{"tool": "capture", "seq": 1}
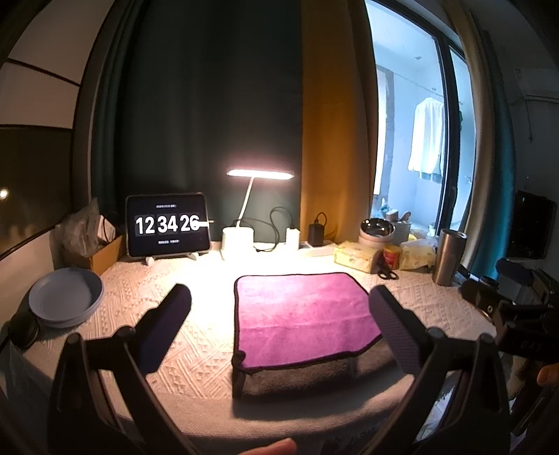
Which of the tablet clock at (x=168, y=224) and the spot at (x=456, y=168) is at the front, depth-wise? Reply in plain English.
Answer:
Between the tablet clock at (x=168, y=224) and the spot at (x=456, y=168), the one that comes first in depth is the tablet clock at (x=168, y=224).
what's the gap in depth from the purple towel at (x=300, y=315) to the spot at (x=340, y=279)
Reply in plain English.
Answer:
The extra depth of the spot at (x=340, y=279) over the purple towel at (x=300, y=315) is 14.2 cm.
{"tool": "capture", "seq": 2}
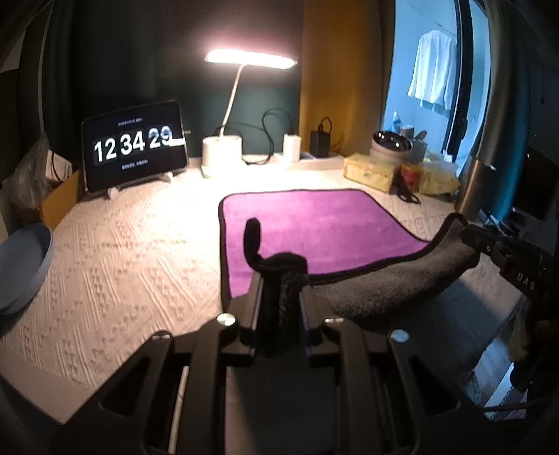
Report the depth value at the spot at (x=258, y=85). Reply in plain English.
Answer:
The estimated depth of the spot at (x=258, y=85) from the camera is 42.7 cm.
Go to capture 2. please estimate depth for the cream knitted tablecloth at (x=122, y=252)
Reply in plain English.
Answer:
The cream knitted tablecloth at (x=122, y=252) sits 23.5 cm from the camera.
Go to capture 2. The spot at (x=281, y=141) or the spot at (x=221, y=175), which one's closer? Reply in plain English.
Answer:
Between the spot at (x=221, y=175) and the spot at (x=281, y=141), the one closer to the camera is the spot at (x=221, y=175).
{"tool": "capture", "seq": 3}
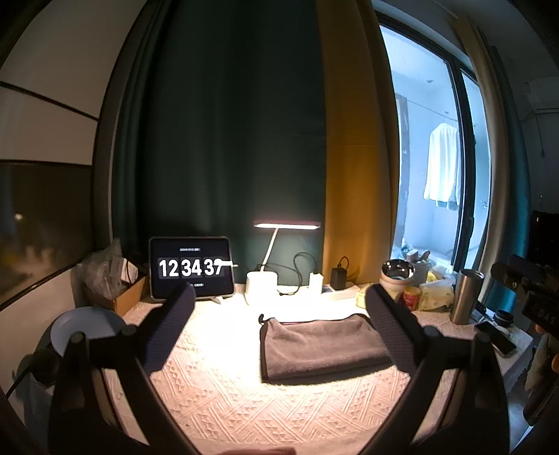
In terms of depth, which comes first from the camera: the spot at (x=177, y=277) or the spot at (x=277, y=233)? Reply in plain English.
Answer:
Weighing the spot at (x=177, y=277) against the spot at (x=277, y=233) for camera distance, the nearer is the spot at (x=177, y=277).
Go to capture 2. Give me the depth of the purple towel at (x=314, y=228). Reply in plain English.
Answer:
The purple towel at (x=314, y=228) has a depth from the camera of 31.2 cm.
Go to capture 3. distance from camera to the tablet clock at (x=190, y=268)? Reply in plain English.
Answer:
The camera is separated from the tablet clock at (x=190, y=268) by 57.1 cm.
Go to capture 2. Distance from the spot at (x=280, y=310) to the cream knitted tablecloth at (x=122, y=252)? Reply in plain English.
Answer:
The estimated distance from the spot at (x=280, y=310) to the cream knitted tablecloth at (x=122, y=252) is 25.1 cm.
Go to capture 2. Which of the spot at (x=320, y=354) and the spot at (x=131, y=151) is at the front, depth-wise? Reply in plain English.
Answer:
The nearer to the camera, of the spot at (x=320, y=354) and the spot at (x=131, y=151), is the spot at (x=320, y=354).
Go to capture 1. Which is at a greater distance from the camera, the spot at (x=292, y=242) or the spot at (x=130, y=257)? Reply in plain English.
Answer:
When the spot at (x=292, y=242) and the spot at (x=130, y=257) are compared by camera distance, the farther is the spot at (x=292, y=242).
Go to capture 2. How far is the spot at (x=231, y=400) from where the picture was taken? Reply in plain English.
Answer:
The spot at (x=231, y=400) lies at roughly 12.4 cm from the camera.
